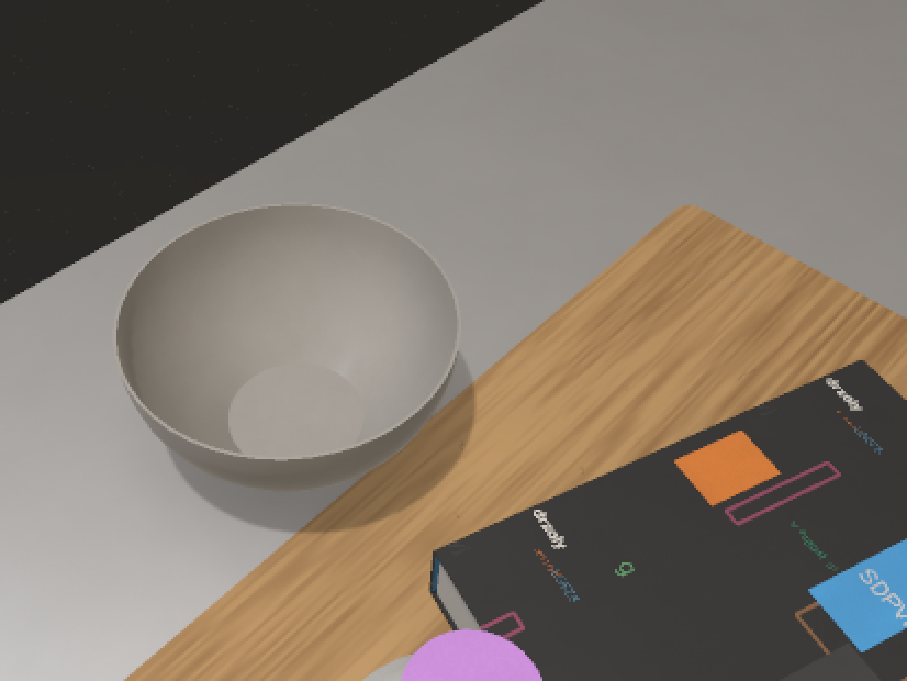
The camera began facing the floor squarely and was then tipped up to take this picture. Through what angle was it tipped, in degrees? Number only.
42
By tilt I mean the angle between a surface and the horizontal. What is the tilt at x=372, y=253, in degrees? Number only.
76
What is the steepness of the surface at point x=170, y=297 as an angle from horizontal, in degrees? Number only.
71
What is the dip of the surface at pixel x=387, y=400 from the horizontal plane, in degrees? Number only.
42
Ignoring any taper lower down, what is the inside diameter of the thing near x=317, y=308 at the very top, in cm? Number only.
14
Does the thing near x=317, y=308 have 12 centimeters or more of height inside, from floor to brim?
No.
